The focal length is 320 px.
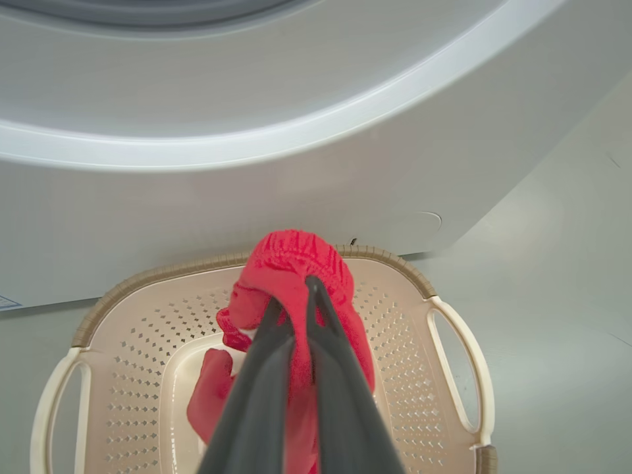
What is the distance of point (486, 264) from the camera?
447 mm

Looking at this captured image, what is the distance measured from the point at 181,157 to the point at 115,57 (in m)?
0.06

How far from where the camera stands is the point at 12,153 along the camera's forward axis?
15.8 cm

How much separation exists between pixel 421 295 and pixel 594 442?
32.3 centimetres

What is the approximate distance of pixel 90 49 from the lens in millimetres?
146

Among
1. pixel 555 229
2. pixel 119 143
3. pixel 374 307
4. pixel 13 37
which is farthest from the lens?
pixel 555 229

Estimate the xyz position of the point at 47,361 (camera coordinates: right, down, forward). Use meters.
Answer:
(-0.268, 0.124, 0.296)

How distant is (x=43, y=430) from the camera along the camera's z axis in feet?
0.57

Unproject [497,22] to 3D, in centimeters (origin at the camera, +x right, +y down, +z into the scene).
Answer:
(9.4, -11.1, 16.8)

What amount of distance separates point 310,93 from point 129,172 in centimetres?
11.5

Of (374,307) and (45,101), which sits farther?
(374,307)

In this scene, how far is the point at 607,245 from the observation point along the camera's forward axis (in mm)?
509

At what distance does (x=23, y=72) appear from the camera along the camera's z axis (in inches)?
5.66

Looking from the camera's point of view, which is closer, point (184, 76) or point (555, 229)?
point (184, 76)

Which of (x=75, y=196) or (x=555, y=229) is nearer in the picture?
(x=75, y=196)

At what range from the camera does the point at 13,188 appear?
6.95 inches

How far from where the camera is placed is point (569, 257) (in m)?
0.48

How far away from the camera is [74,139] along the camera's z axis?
17.1 centimetres

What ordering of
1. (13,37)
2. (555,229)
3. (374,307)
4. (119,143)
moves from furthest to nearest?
(555,229), (374,307), (119,143), (13,37)

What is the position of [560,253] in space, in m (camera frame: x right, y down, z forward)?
(0.368, 0.025, 0.482)

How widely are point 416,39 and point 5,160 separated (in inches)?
8.92

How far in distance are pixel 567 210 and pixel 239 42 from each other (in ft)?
1.95

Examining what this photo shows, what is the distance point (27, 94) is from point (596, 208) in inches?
29.26
